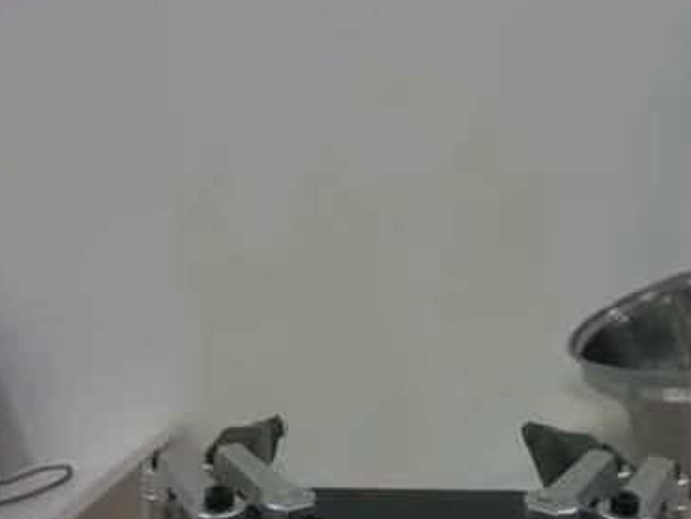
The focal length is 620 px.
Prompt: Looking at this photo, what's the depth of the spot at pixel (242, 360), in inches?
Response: Estimated at 31.2 in.

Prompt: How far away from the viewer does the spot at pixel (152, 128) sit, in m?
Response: About 0.805 m.

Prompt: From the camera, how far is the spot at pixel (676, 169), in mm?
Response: Depth: 692 mm.

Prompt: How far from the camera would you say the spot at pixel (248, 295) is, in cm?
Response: Somewhere near 79.0 cm.

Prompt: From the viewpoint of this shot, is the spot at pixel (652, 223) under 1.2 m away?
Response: yes

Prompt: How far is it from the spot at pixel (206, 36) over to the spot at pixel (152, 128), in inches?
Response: Best guess: 5.2 in.

